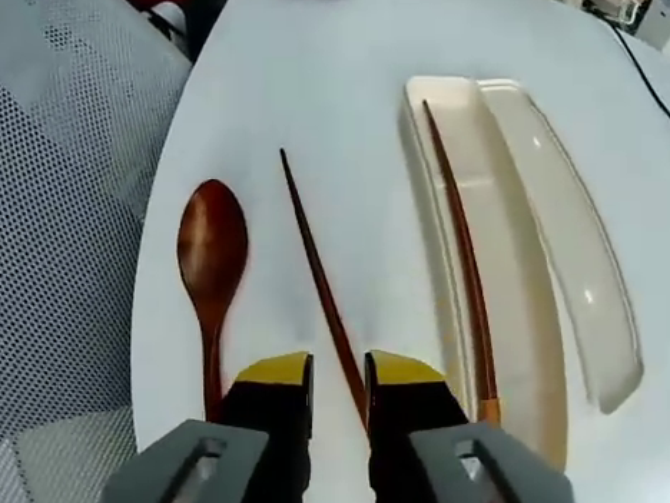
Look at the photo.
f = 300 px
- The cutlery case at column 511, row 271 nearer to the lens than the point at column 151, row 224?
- yes
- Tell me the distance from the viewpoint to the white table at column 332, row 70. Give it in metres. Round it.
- 0.19 m
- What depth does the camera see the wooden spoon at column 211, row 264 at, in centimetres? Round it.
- 14 cm
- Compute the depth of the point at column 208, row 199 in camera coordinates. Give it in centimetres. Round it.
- 14 cm
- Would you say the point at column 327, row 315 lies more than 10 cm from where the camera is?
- yes
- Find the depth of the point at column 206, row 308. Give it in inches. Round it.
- 5 in
